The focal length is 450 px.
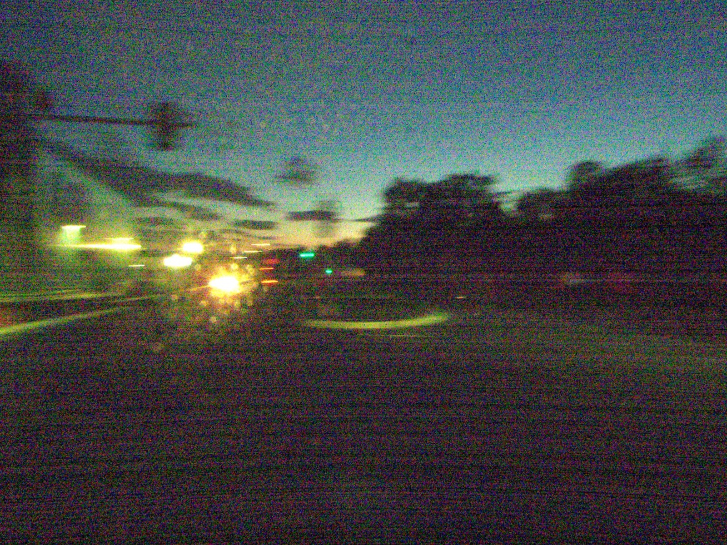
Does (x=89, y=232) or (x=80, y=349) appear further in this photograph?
(x=89, y=232)

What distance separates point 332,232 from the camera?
45.3ft

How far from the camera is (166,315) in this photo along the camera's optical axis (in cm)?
1716

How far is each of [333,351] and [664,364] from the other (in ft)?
18.7

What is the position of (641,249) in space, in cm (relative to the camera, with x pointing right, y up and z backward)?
(1620, 128, -2535)

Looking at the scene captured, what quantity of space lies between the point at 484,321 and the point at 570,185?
55.2m

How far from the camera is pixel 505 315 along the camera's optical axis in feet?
50.9

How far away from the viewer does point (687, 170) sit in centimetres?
2369

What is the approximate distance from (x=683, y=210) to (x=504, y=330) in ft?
66.7

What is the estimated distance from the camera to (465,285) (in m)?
38.3

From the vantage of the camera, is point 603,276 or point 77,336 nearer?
point 77,336

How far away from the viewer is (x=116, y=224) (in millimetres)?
58815

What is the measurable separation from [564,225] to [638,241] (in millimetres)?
34228

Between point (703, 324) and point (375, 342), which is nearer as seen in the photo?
point (375, 342)

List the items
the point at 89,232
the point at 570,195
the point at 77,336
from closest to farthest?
the point at 77,336 < the point at 89,232 < the point at 570,195

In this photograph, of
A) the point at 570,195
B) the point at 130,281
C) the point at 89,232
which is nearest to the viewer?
the point at 130,281

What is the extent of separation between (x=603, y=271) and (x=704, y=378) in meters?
24.3

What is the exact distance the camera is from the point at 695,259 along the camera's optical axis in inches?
877

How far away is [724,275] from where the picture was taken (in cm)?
2116

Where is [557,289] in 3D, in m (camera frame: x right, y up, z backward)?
(11.87, -1.02, -26.79)

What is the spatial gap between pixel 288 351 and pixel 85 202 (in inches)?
1878

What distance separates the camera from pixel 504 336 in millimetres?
10318

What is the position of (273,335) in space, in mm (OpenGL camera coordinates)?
(-2170, -1463, -10831)
